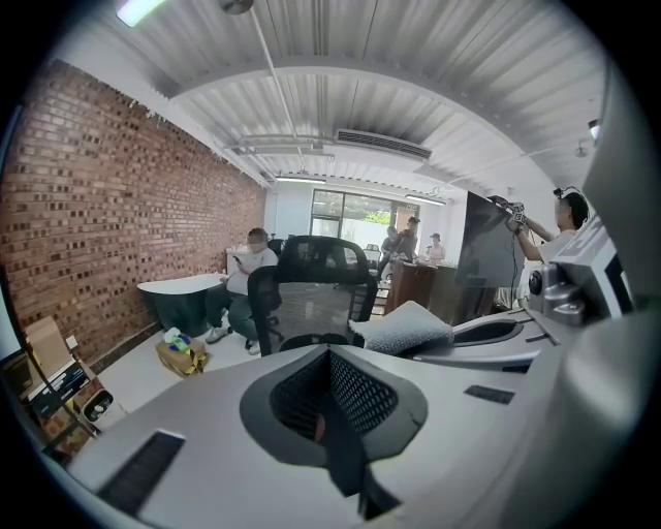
Input: How far off is the surface at 305,205 from whoever took this picture in m? Return JSON.
Output: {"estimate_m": 3.64}
Input: What depth would a depth sensor at the camera report for the chair near 314,301 in m? Return JSON.
Output: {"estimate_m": 0.52}
Input: Is the surface at 294,181 more in the foreground than the surface at 320,188? Return JSON.
Output: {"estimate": true}
